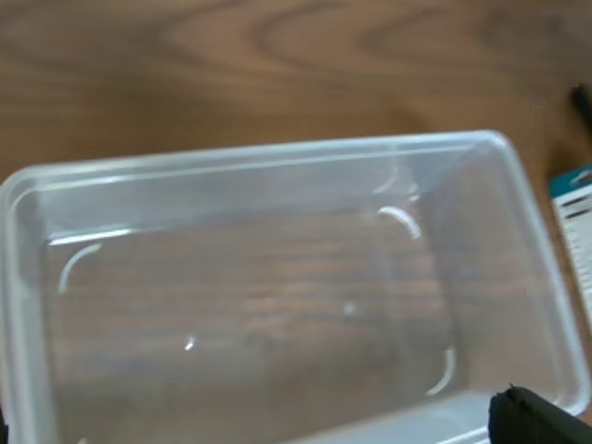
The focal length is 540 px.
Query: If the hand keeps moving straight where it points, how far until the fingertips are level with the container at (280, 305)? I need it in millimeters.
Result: 248 millimetres
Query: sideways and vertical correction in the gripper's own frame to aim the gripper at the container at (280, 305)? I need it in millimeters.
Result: Right: 10 millimetres / down: 146 millimetres
